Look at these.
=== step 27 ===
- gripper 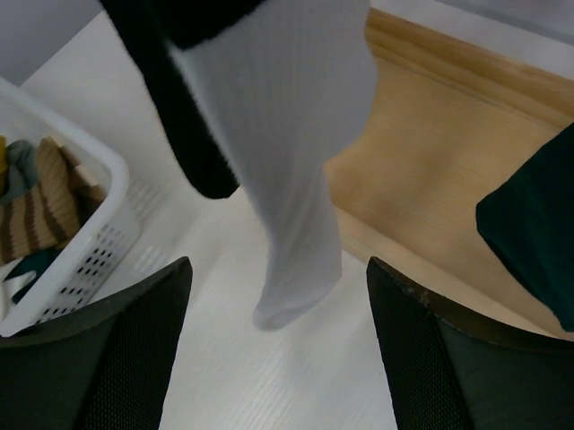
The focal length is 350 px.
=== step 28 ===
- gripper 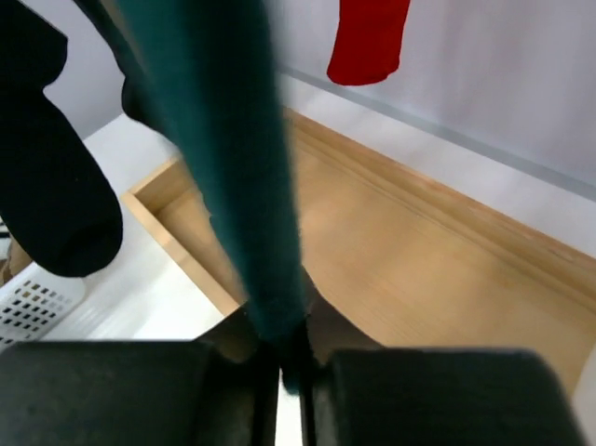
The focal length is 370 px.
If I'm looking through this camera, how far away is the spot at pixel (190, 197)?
about 48.8 cm

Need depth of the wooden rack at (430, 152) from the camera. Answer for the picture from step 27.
about 35.8 cm

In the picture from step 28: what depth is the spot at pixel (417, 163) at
about 44.8 cm

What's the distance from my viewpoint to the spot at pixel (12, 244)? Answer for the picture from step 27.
about 33.4 cm

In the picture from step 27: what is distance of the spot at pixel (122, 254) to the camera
about 35.4 cm

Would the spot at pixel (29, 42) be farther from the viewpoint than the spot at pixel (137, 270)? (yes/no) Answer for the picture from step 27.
yes

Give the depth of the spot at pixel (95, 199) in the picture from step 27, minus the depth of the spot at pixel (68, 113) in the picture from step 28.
-31.0 cm

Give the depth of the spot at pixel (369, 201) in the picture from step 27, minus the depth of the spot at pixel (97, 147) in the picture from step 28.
-26.9 cm

